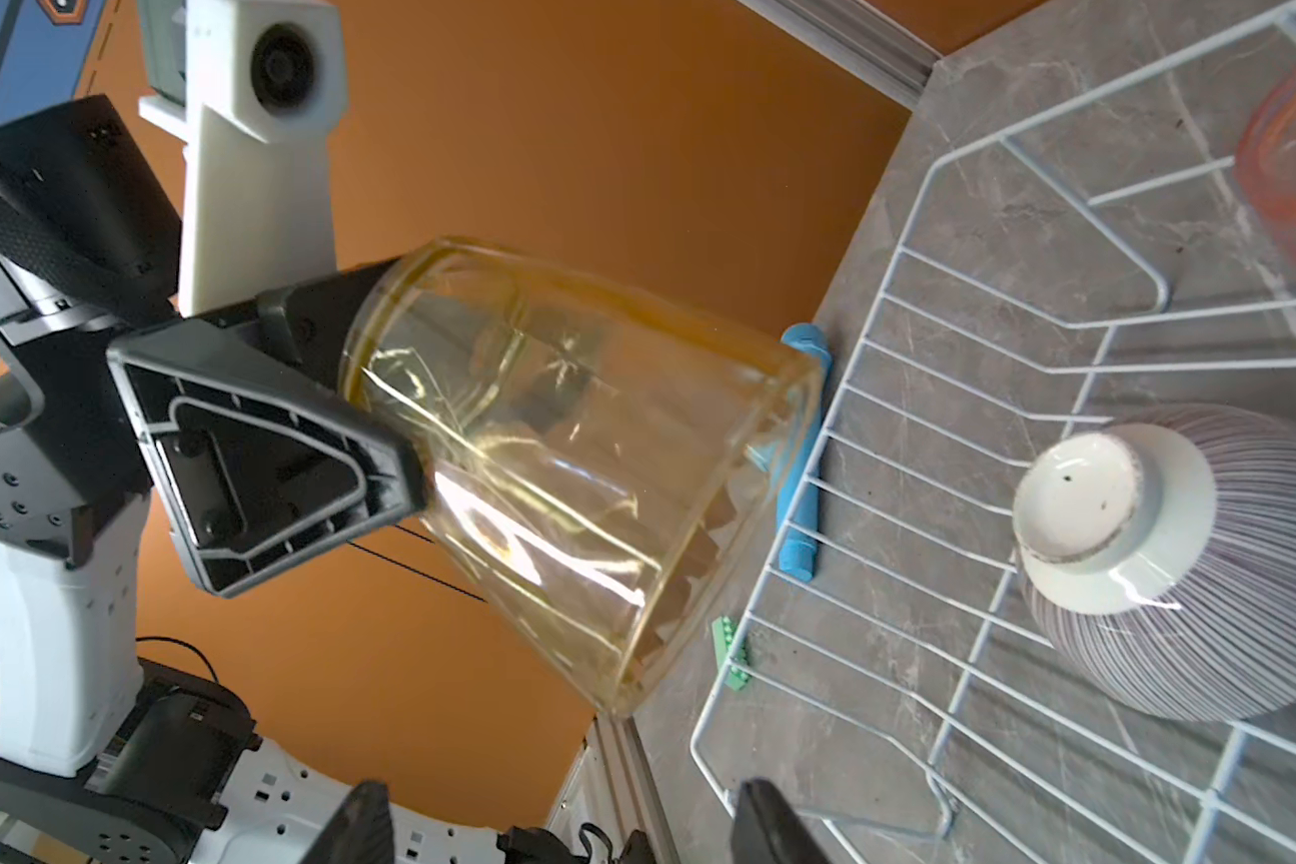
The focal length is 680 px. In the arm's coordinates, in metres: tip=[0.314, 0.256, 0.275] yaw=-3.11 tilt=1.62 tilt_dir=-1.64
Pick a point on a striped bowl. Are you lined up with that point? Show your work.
Striped bowl: at (1206, 529)
Where the gripper would land, going straight down: below the image
Gap right in the image: about 0.076 m
Gap up in the image: about 0.118 m
Image right, in the arm's axes = (cos(yaw), sin(yaw)) = (cos(-3.11), sin(-3.11)) = (-1.000, -0.032)
Image up, in the arm's axes = (-sin(yaw), cos(yaw)) = (0.032, -1.000)
Move = gap right * image right + gap up * image up = 0.076 * (-1.000, -0.032) + 0.118 * (0.032, -1.000) = (-0.072, -0.120) m
New position = tip + move = (0.314, 0.256) + (-0.072, -0.120) = (0.242, 0.136) m
Distance to move = sqrt((-0.072)^2 + (-0.120)^2) = 0.140 m
Lined up (within 0.02 m)? 0.140 >= 0.02, so no
